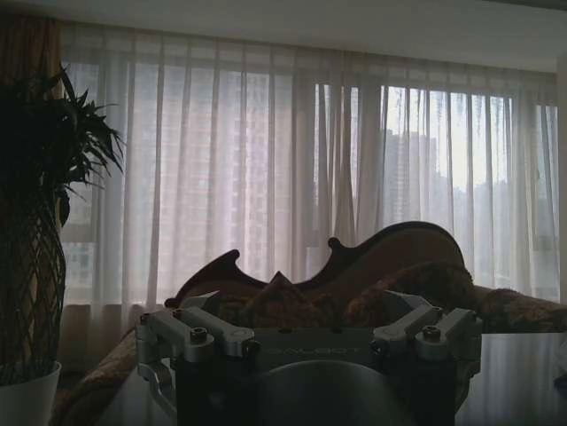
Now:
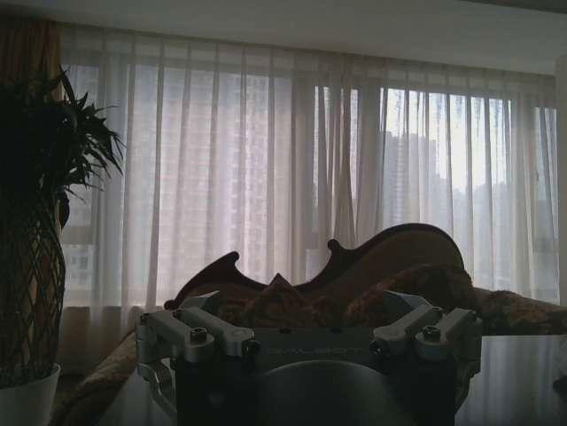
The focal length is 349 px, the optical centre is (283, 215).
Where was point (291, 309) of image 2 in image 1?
[291, 307]
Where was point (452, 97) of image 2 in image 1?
[453, 95]
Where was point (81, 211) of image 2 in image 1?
[82, 209]
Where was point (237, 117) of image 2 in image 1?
[238, 115]
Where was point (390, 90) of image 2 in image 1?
[390, 88]
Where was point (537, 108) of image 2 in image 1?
[538, 106]
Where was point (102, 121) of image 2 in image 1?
[102, 119]
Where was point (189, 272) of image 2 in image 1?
[189, 271]
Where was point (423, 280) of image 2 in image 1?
[423, 278]
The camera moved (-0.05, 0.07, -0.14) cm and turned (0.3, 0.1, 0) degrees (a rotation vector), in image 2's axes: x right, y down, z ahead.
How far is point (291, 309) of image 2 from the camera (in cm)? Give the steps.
Same point in image 1: (291, 307)
Lens distortion: small
Without the rotation = (291, 307) rotated by (-0.3, -0.1, 0) degrees = (290, 309)
Parallax in x = 290 - 291 = -1 px, too small to triangulate
Depth ~ 153.8 cm
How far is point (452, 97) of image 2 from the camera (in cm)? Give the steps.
Same point in image 1: (453, 95)
Lens distortion: small
Without the rotation = (453, 95) rotated by (-0.3, -0.1, 0) degrees = (452, 97)
Parallax in x = 452 - 452 = 0 px, too small to triangulate
Depth ~ 275.8 cm
